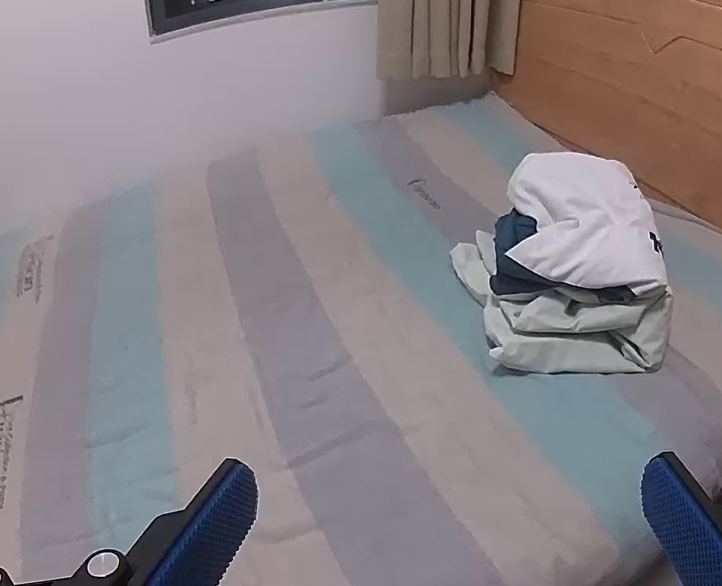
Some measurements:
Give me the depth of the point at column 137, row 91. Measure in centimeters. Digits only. 117.5
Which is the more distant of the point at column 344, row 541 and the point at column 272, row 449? point at column 272, row 449
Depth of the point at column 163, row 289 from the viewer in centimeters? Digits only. 93.7
